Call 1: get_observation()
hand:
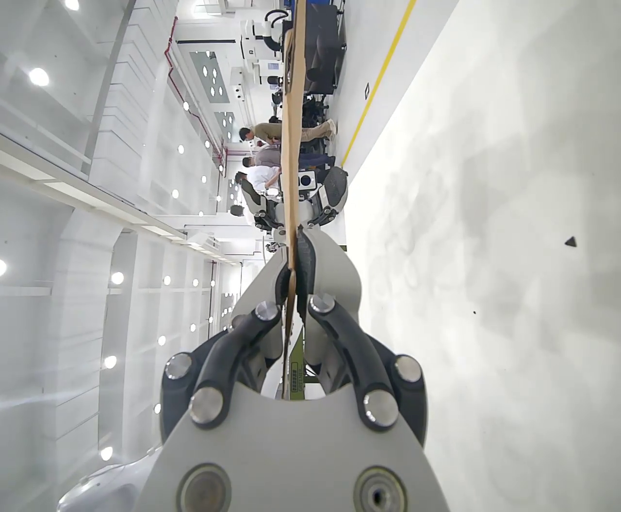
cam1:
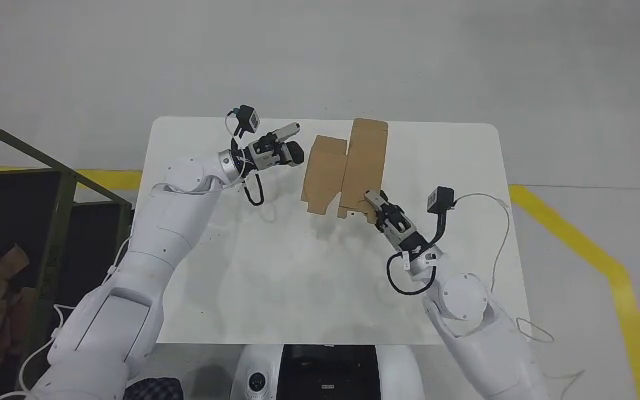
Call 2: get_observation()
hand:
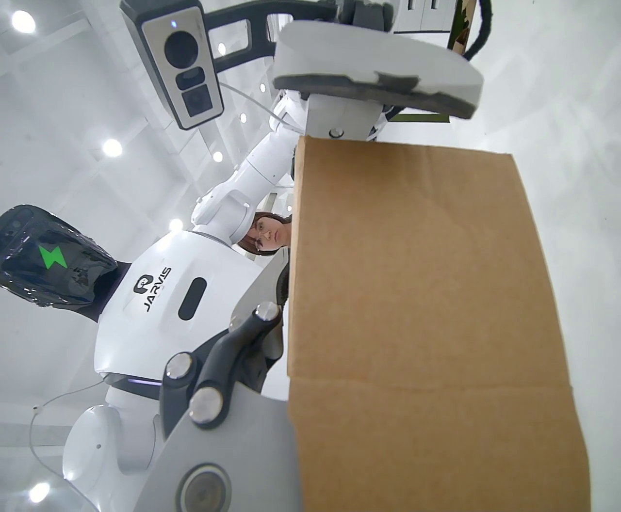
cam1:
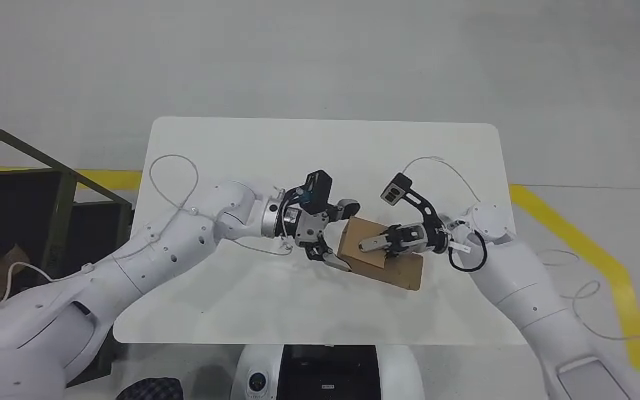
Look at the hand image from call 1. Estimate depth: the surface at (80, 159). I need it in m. Approx. 3.61 m.
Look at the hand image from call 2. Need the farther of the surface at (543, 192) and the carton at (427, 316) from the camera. The surface at (543, 192).
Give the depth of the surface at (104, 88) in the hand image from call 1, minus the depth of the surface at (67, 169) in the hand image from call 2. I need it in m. 0.84 m.
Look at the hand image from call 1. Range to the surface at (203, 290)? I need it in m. Approx. 6.96 m.
